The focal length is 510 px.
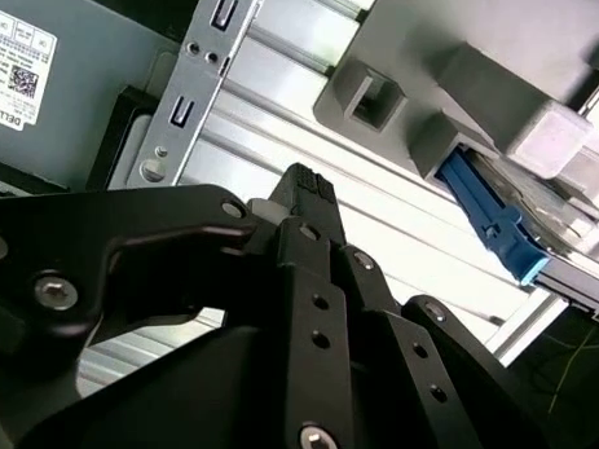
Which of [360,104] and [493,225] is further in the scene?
[360,104]

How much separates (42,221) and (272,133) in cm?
29.5

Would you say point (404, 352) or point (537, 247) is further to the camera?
point (537, 247)

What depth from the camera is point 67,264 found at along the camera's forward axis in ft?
0.250

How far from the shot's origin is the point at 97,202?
0.305 feet

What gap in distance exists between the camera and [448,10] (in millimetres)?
327

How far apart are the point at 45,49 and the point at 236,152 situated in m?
0.196

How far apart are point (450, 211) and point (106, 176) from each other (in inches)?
11.09

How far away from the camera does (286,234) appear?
11.5cm

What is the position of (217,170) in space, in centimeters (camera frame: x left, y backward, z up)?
(6.1, -38.2, 4.1)

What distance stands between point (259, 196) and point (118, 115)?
0.210 meters

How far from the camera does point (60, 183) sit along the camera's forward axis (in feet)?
0.691

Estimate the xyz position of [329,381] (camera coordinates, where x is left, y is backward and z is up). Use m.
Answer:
(-0.004, -0.077, -0.024)

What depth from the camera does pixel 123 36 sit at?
0.184 m

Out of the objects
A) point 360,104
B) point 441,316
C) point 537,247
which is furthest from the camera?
point 360,104

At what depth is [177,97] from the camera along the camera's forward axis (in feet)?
0.593

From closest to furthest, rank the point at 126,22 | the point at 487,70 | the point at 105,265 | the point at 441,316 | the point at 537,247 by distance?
the point at 105,265, the point at 441,316, the point at 126,22, the point at 537,247, the point at 487,70

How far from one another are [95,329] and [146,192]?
0.128 ft

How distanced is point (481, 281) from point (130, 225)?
1.289 ft

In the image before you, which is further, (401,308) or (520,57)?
(520,57)

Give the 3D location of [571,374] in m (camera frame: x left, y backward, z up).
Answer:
(-0.837, -1.611, -0.464)

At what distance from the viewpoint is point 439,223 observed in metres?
0.408

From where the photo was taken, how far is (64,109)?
0.196 metres
